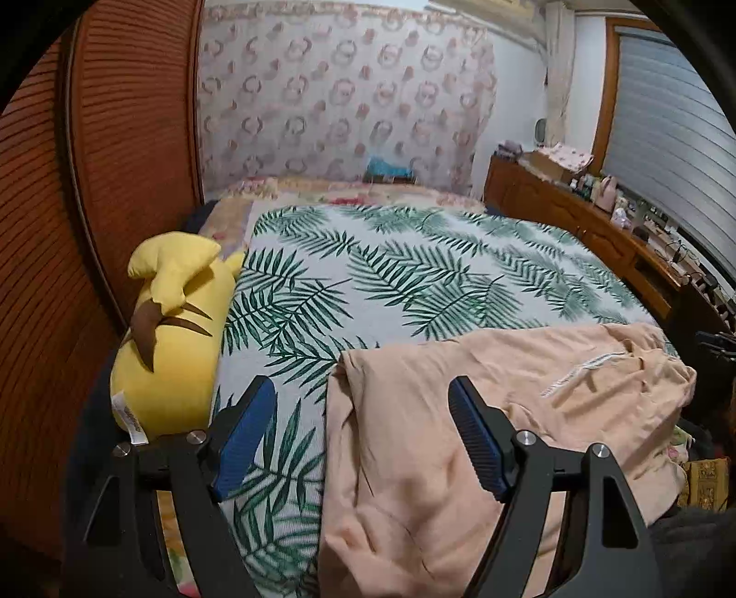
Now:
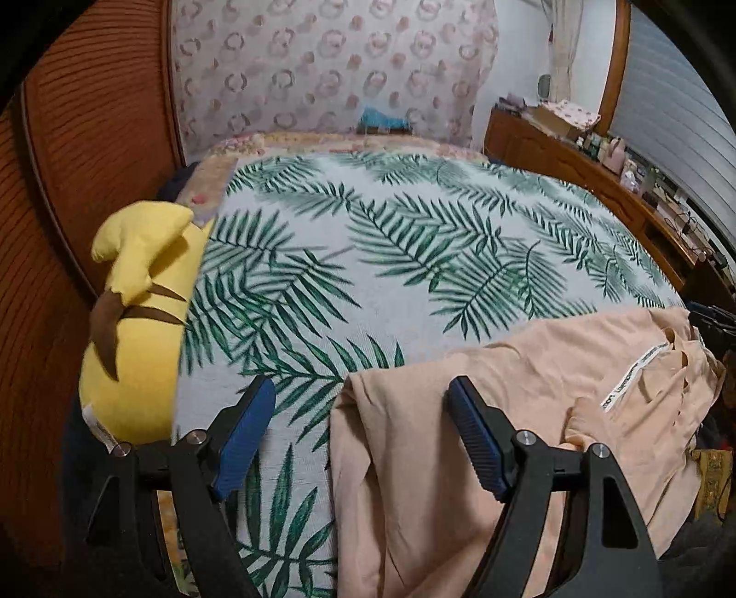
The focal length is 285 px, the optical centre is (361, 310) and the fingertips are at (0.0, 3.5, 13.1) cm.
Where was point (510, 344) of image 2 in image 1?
[455, 340]
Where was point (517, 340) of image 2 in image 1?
[464, 340]
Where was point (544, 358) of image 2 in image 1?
[487, 354]
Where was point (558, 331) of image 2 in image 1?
[504, 338]
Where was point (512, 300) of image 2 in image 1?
[469, 317]
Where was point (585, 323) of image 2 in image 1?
[533, 333]
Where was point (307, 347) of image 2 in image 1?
[315, 341]
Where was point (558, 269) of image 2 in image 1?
[516, 296]
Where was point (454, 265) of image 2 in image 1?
[425, 293]
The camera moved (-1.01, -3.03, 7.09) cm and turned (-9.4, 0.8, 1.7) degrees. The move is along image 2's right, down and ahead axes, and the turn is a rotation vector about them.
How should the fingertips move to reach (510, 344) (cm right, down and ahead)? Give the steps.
Match in image 1: (455, 340)
Lens distortion: too large to triangulate
Depth ~ 14.1 cm
Right of the camera ~ 8.2 cm
Down from the camera ~ 1.9 cm
Offset = (right, down, depth) - fingertips = (8.2, 1.9, 14.1) - (0.0, 3.5, 13.1) = (8.2, -1.6, 1.0) cm
Would the fingertips close on that exact spot? no
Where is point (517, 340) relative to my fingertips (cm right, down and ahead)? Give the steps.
Match in image 1: (464, 340)
Lens distortion: too large to triangulate
Depth ~ 14.5 cm
Right of the camera ~ 8.9 cm
Down from the camera ~ 1.7 cm
Offset = (right, down, depth) - fingertips = (8.9, 1.7, 14.5) - (0.0, 3.5, 13.1) = (8.9, -1.8, 1.4) cm
Would the fingertips close on that exact spot? no
